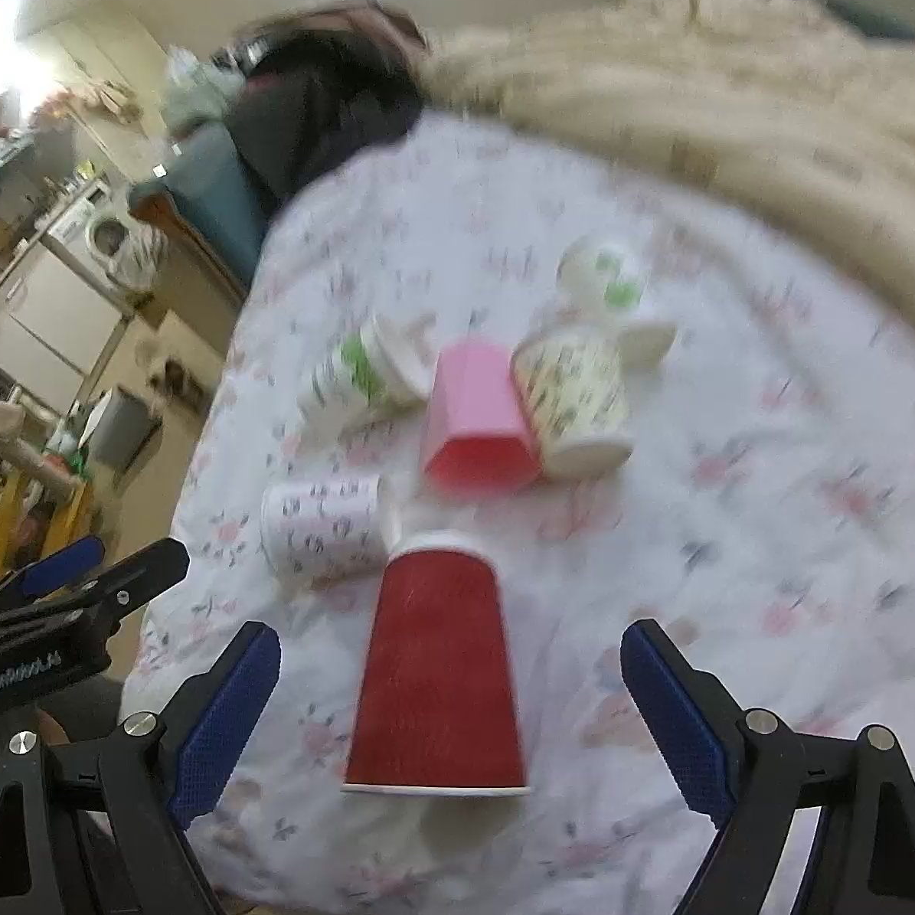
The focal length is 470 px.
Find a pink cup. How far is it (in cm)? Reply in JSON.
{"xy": [478, 418], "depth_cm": 25.3}
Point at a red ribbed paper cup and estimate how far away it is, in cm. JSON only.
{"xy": [439, 671], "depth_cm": 19.0}
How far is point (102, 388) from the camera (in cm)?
191.4
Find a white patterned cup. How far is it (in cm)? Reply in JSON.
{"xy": [325, 529], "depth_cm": 26.0}
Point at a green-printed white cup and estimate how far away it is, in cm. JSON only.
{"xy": [366, 372], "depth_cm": 30.6}
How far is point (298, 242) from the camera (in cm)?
51.6
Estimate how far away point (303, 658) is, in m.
0.28
